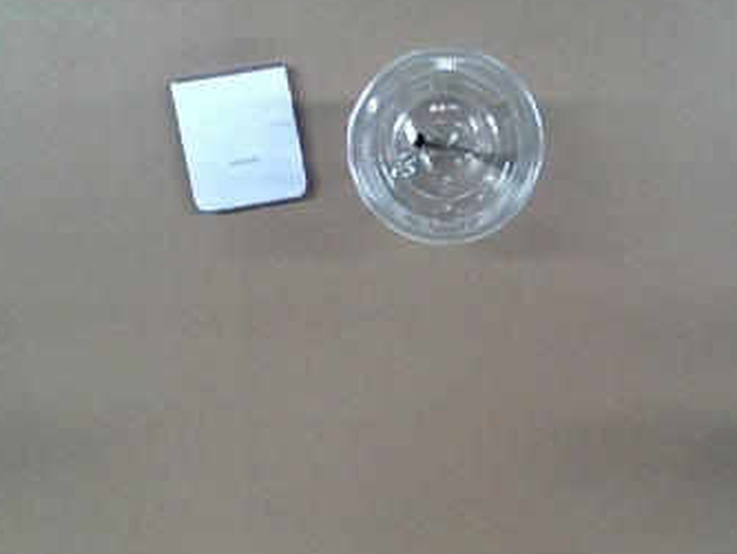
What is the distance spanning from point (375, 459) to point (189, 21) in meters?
0.323

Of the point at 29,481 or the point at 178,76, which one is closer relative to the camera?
the point at 178,76

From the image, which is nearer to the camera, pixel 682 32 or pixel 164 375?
pixel 682 32

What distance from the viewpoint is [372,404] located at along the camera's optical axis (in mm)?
604

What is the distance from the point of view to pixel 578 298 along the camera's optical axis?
58.3 centimetres

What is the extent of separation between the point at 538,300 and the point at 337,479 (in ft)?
0.634

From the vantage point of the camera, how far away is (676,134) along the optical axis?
0.561 m

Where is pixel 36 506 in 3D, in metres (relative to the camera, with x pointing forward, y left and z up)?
(0.630, 0.241, -0.167)

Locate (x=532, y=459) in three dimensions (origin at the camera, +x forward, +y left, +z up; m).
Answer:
(0.606, -0.118, -0.131)

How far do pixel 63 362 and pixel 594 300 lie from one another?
0.373 metres

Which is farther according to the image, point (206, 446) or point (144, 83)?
point (206, 446)

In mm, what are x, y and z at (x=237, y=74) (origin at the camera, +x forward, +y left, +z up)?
(560, 83, 130)

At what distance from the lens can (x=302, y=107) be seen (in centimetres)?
57.1

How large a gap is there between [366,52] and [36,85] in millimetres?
217

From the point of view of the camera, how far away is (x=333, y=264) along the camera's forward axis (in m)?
0.588

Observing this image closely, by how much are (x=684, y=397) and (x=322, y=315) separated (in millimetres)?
262

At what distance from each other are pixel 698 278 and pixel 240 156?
0.320 meters

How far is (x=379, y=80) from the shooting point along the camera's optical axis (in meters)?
0.430

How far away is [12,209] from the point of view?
592 mm

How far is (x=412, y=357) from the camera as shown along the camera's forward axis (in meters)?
0.597

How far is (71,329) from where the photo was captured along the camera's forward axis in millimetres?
605
